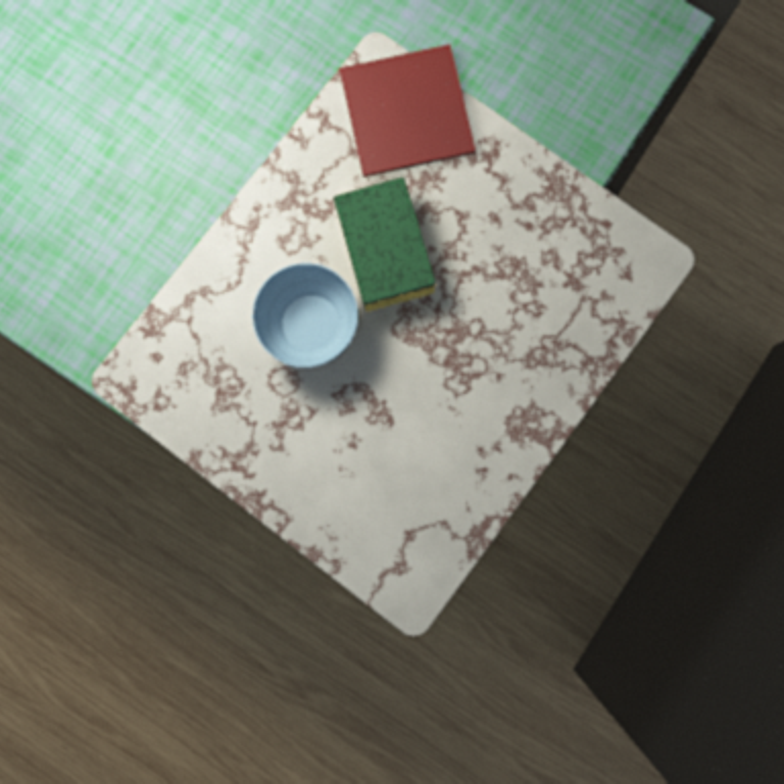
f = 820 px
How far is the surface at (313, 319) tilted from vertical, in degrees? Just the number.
90
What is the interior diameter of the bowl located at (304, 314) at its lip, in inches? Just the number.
3
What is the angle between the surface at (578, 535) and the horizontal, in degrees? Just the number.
0
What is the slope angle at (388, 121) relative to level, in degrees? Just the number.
0
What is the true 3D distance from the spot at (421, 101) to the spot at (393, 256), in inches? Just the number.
6
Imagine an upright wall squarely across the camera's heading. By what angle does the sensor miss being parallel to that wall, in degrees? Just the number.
82
